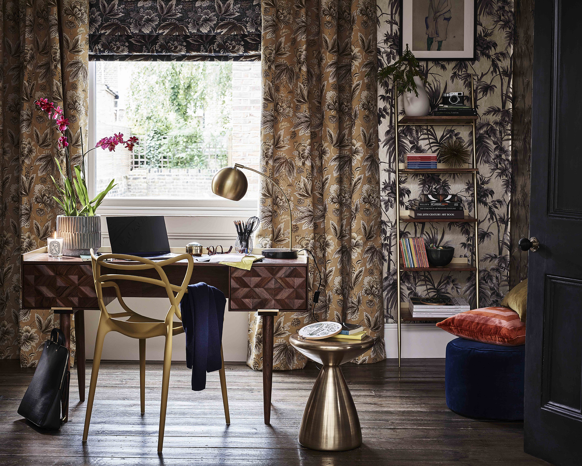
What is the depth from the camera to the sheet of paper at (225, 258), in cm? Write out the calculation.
Opposite edges: (210, 256), (244, 256)
True size across the line of sight ≈ 18.2 cm
Size in pixels = 244 − 210 = 34 px
Focal length ≈ 500 px
Depth = focal length × true size / size in pixels = 500 × 18.2 / 34 = 267.6 cm
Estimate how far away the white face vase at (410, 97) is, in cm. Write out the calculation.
Opposite edges: (414, 76), (417, 116)
True size across the line of sight ≈ 26.4 cm
Size in pixels = √((417 − 414)² + (116 − 76)²) = 40 px
Depth = focal length × true size / size in pixels = 500 × 26.4 / 40 = 330.0 cm
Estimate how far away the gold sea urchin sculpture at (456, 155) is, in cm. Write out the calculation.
Opposite edges: (439, 153), (470, 153)
True size across the line of sight ≈ 21.0 cm
Size in pixels = 470 − 439 = 31 px
Depth = focal length × true size / size in pixels = 500 × 21.0 / 31 = 338.7 cm
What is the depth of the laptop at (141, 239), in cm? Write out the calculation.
Opposite edges: (109, 237), (167, 235)
True size across the line of sight ≈ 31.5 cm
Size in pixels = √((167 − 109)² + (237 − 235)²) = 58 px
Depth = focal length × true size / size in pixels = 500 × 31.5 / 58 = 271.6 cm
